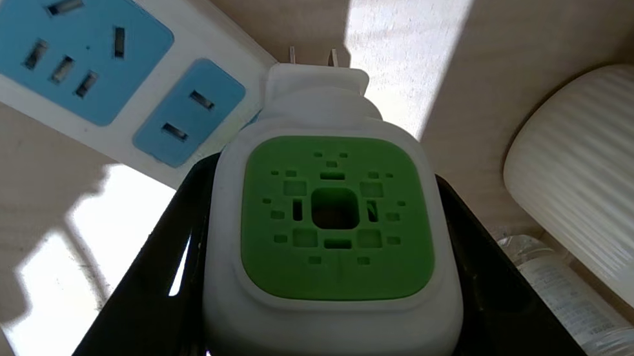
### What is the depth value of the white ribbed mug at (595, 195)?
189 millimetres.

### Along the viewing direction, how far away is the power strip at (79, 47)?
114 millimetres.

### Which is closer to the camera if you compare the spot at (42, 68) and the spot at (509, 20)?
The spot at (42, 68).

